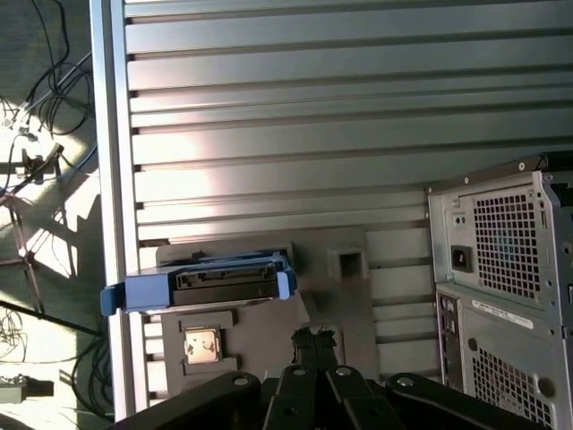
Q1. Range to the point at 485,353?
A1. 282 mm

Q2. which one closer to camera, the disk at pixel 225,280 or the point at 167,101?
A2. the disk at pixel 225,280

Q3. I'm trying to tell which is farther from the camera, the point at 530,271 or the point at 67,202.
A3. the point at 67,202

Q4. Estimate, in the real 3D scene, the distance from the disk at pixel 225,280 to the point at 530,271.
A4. 209 mm

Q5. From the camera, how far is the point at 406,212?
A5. 375 mm

